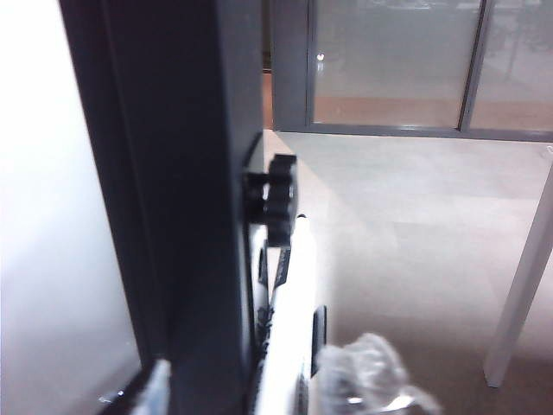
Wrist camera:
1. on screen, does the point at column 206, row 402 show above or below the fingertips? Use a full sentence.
The point at column 206, row 402 appears below the fingertips in the 2D image.
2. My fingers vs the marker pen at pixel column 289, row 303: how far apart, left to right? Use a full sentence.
The lateral offset of the marker pen at pixel column 289, row 303 from the gripper fingertips is 1.1cm to the right.
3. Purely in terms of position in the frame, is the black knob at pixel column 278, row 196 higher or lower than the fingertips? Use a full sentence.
In the frame, the black knob at pixel column 278, row 196 appears higher than the fingertips.
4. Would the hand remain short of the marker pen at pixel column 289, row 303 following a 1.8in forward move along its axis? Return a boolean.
false
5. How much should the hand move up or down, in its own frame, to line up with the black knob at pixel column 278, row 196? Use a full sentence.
The TCP, moving up or down in the end effector's frame to center on the black knob at pixel column 278, row 196, needs to go 3.7cm up.
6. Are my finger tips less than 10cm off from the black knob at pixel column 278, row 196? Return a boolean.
true
